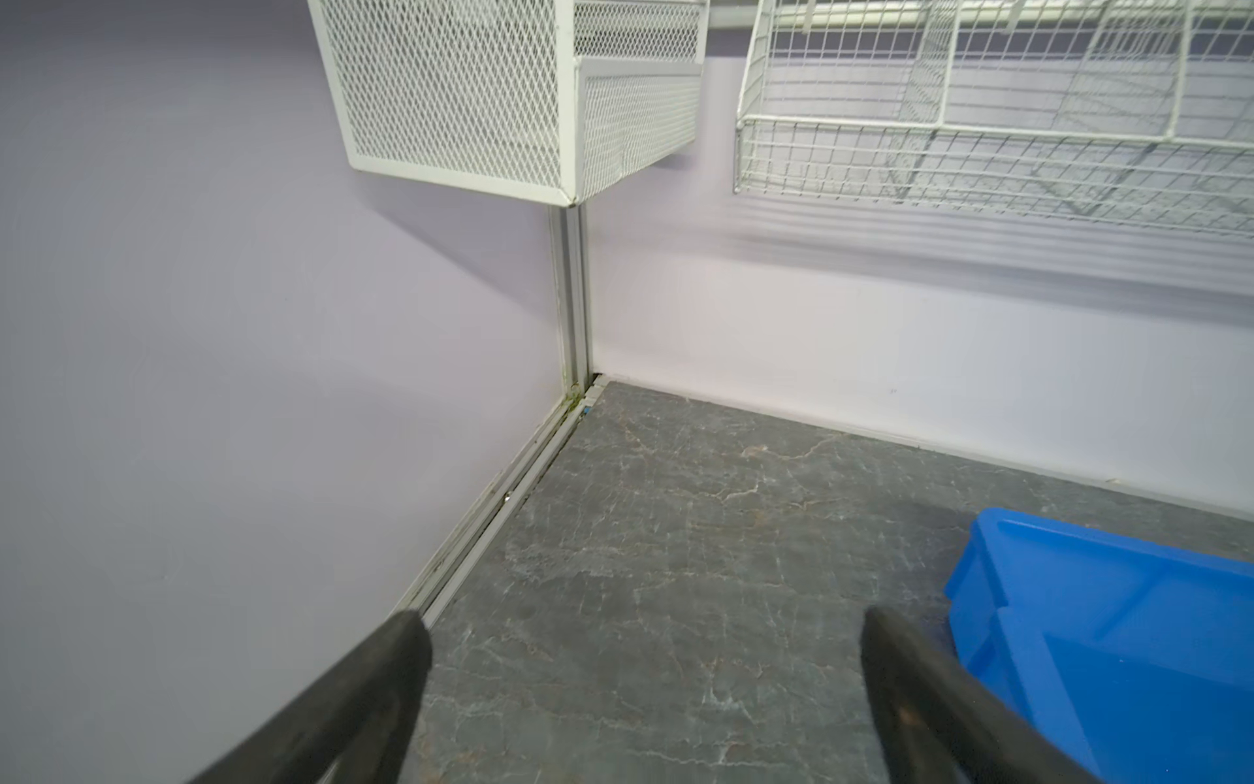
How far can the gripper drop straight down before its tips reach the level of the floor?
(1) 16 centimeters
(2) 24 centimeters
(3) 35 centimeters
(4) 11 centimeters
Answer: (2)
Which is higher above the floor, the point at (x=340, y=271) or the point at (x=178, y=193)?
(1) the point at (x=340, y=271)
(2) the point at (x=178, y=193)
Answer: (2)
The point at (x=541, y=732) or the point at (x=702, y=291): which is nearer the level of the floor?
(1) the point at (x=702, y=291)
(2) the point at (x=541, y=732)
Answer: (2)
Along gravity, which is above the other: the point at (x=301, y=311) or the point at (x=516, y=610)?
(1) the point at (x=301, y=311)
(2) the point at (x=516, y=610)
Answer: (1)
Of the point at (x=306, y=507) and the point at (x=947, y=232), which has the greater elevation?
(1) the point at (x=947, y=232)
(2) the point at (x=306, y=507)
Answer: (1)
